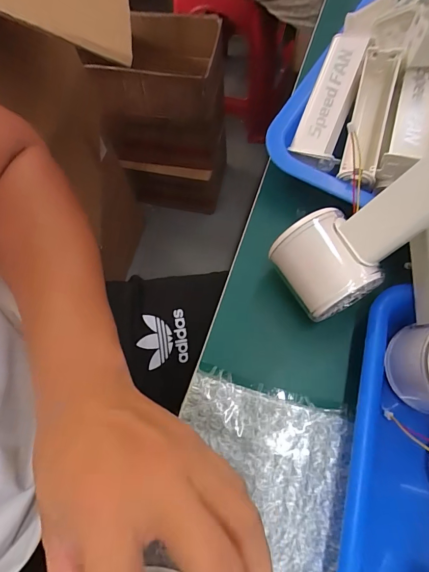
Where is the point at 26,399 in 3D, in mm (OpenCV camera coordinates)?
(-149, 90, 288)

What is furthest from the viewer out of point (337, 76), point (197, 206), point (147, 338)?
point (197, 206)

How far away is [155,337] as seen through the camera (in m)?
0.438

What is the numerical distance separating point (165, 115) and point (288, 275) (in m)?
0.705

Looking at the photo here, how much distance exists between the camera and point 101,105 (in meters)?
0.818

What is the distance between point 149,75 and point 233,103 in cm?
39.9

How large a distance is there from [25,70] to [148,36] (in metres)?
0.461

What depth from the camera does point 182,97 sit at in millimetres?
773

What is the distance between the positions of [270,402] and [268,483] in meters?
0.049

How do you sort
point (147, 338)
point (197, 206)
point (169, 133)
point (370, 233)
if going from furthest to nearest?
point (197, 206)
point (169, 133)
point (147, 338)
point (370, 233)

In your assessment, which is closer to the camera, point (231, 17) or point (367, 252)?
point (367, 252)

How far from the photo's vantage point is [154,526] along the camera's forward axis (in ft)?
0.494

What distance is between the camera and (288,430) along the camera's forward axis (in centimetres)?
24.0

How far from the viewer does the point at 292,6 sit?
716 millimetres

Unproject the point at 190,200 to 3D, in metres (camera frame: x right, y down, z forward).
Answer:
(-0.070, -0.247, 1.054)

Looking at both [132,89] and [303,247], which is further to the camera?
[132,89]

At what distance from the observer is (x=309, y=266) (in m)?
0.244

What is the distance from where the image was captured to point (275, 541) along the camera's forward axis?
219 mm

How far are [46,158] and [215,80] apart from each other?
21.49 inches

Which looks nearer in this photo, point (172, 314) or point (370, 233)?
point (370, 233)

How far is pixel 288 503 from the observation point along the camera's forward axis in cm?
22.5

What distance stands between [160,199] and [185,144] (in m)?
0.221

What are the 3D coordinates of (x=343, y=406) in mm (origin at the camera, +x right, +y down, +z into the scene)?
(87, 81, 245)
